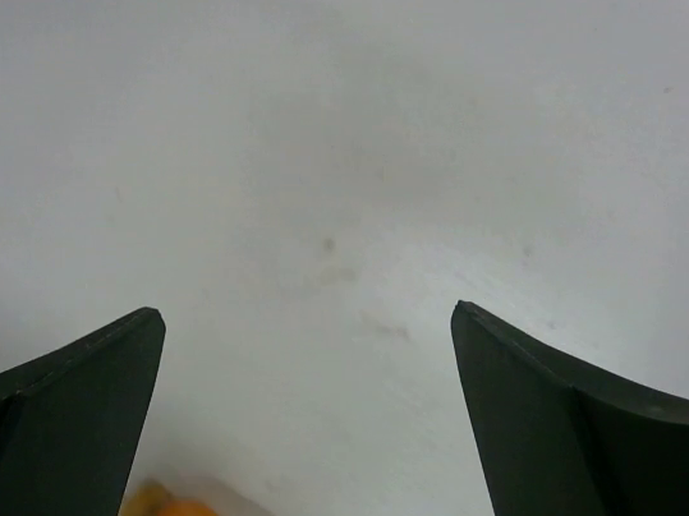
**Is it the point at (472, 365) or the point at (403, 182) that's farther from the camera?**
The point at (403, 182)

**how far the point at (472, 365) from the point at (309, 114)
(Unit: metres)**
About 0.371 m

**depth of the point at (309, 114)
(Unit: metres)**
About 0.460 m

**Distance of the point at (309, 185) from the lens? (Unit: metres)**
About 0.449 m

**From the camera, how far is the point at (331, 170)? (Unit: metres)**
About 0.452 m

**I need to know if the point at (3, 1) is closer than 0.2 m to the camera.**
No

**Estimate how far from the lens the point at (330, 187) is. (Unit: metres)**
About 0.449 m

